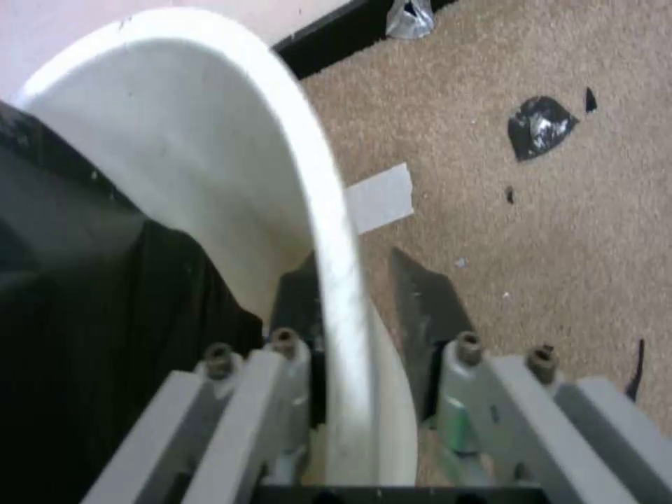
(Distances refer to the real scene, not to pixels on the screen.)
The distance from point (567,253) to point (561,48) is 7 in.
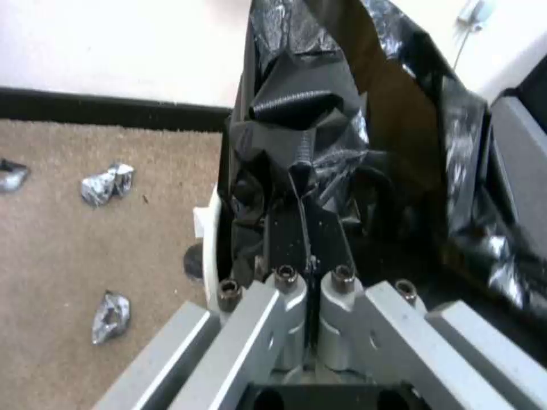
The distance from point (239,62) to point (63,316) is 18 in.
